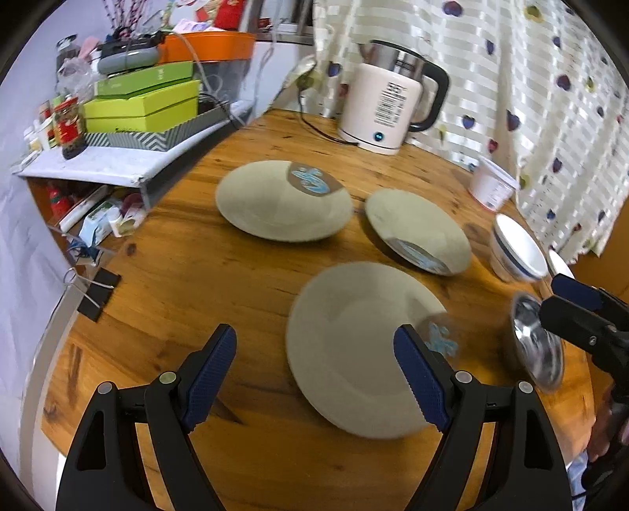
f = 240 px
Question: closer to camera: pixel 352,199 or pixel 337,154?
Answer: pixel 352,199

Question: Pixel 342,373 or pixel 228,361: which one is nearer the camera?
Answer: pixel 228,361

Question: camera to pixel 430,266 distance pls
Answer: 225 mm

